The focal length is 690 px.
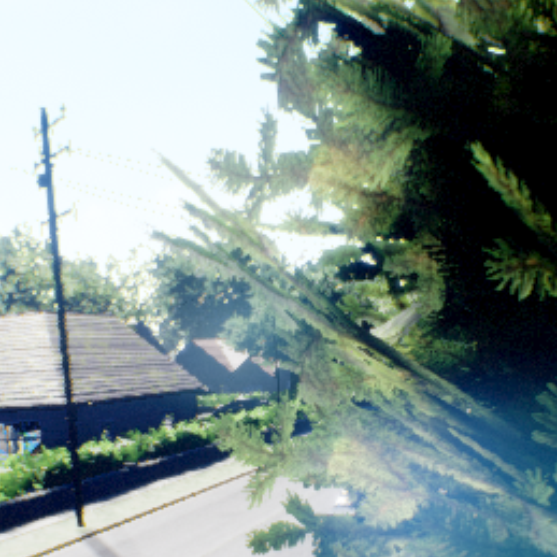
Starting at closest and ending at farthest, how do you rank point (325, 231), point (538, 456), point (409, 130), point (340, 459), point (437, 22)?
point (437, 22) < point (409, 130) < point (538, 456) < point (340, 459) < point (325, 231)

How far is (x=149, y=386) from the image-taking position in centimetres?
3369

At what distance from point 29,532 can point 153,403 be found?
14.3 metres

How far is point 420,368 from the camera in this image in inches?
49.5

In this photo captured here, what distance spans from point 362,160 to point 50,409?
28.2m

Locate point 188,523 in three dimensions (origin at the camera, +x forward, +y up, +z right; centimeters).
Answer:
(1932, -725, -264)

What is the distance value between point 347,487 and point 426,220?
127 centimetres

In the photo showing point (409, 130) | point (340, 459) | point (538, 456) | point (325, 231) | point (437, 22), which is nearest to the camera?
point (437, 22)

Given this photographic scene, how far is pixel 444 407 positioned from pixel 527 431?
1.36 feet

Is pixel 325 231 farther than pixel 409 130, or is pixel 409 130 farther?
pixel 325 231

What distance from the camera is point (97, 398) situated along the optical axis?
29495 mm

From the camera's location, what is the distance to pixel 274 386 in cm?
7397

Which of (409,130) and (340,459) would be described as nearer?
(409,130)

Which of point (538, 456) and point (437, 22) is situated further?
point (538, 456)

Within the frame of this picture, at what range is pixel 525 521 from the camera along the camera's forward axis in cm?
74

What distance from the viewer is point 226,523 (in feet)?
62.1

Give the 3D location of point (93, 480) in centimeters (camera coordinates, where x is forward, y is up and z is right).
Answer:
(2419, -739, -663)

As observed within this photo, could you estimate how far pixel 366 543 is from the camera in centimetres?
213

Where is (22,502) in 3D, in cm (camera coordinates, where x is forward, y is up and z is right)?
(2113, -713, -803)

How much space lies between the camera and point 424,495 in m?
1.36

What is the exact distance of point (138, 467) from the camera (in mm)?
26680

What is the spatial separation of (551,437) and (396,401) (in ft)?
1.68

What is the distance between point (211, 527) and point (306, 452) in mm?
18457
